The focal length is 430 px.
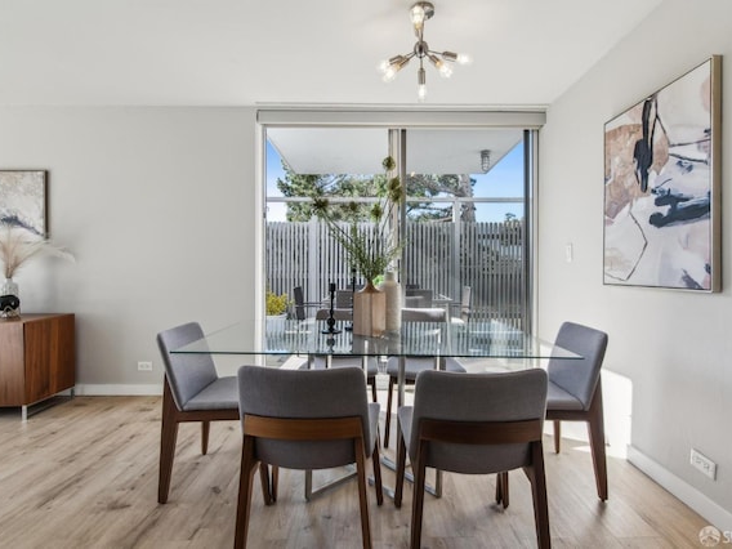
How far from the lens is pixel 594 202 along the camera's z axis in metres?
2.89

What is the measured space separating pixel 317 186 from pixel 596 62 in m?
2.34

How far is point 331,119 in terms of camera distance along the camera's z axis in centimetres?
372

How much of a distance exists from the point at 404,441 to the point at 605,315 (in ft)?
5.58

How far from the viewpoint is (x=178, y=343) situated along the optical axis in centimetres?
217

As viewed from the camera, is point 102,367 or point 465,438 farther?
point 102,367

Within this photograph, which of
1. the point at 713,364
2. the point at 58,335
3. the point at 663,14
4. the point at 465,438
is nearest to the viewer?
the point at 465,438

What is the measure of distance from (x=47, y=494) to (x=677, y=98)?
144 inches

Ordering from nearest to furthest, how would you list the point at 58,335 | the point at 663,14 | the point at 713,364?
the point at 713,364
the point at 663,14
the point at 58,335

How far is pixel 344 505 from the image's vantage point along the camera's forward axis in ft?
6.72

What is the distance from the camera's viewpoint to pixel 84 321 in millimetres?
3787

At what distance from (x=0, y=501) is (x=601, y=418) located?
2922mm

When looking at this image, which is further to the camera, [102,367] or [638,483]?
[102,367]

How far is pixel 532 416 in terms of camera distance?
1497 millimetres

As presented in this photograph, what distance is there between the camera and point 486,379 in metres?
1.45

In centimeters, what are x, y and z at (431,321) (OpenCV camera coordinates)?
(50, 36, 326)

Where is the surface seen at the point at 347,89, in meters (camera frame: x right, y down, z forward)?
(-0.14, -1.44, 3.35)

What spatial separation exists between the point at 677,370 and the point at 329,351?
171cm

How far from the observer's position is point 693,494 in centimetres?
198

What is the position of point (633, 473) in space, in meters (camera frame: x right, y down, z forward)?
(1.48, 1.10, 2.36)

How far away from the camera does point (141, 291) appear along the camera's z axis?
3.78 meters

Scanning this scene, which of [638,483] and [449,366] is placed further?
[449,366]

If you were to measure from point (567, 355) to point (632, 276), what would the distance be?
896mm
